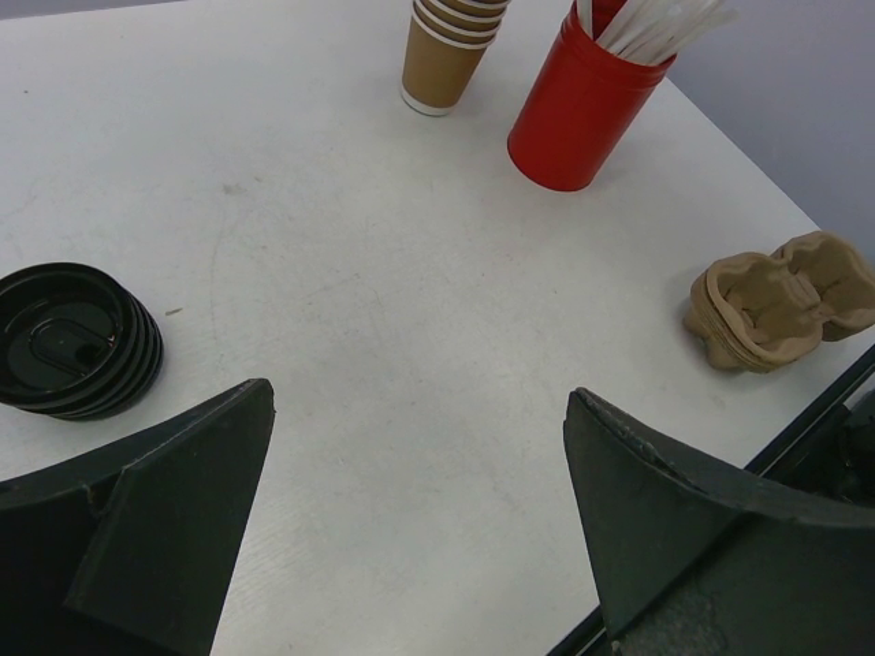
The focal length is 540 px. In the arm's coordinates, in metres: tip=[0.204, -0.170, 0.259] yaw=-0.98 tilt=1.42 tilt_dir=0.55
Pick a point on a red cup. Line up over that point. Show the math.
Red cup: pixel (588, 94)
Spot straight below the gripper: (332, 541)
Gap right in the picture ≈ 0.173 m
Gap up in the picture ≈ 0.364 m
Picture right, in the arm's axes = (cos(yaw), sin(yaw)) = (cos(-0.98), sin(-0.98)) = (0.557, -0.830)
Picture up, in the arm's axes = (-sin(yaw), cos(yaw)) = (0.830, 0.557)
Move = gap right × picture right + gap up × picture up = 0.173 × (0.557, -0.830) + 0.364 × (0.830, 0.557) = (0.398, 0.059) m
New position = tip + move = (0.204, -0.170) + (0.398, 0.059) = (0.602, -0.111) m
Distance to move = √(0.398² + 0.059²) = 0.402 m
Lined up before moving (within 0.02 m)? 0.402 ≥ 0.02, so no
